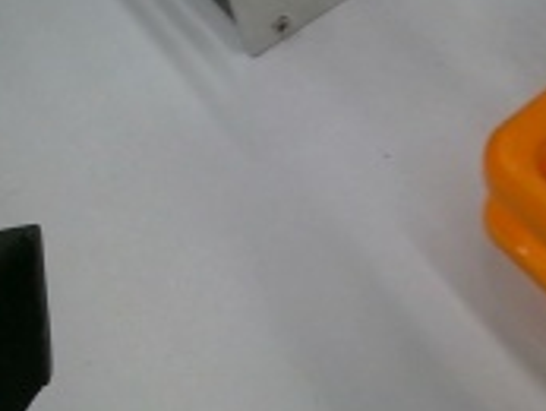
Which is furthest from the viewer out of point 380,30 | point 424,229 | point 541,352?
point 380,30

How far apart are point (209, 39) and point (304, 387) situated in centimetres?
15.5

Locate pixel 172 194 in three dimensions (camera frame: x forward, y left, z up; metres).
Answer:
(0.260, 0.037, 0.004)

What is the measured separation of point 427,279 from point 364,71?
9.2 centimetres

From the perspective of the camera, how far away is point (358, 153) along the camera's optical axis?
0.829 ft

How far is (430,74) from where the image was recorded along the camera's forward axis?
0.264 meters

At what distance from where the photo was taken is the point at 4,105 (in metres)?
0.299

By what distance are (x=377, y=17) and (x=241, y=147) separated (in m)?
0.081

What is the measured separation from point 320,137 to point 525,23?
3.74 inches

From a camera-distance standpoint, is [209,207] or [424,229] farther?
[209,207]

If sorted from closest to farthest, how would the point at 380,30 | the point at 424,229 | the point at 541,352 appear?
the point at 541,352 → the point at 424,229 → the point at 380,30

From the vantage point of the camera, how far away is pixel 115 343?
23.5 centimetres

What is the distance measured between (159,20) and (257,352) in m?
0.160

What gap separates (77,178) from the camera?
0.273m

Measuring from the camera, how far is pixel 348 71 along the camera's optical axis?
0.272 m

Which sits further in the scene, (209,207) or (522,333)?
(209,207)

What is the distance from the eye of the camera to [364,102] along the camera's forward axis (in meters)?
0.263

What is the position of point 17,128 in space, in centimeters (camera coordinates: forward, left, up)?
(29.2, 10.6, 3.2)

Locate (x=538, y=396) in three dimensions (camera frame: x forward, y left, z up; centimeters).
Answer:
(20.0, -7.8, -5.6)

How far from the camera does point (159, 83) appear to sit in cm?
28.8

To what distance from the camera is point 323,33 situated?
28.4 centimetres

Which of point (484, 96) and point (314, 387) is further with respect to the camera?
point (484, 96)

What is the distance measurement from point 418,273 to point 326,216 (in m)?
0.038
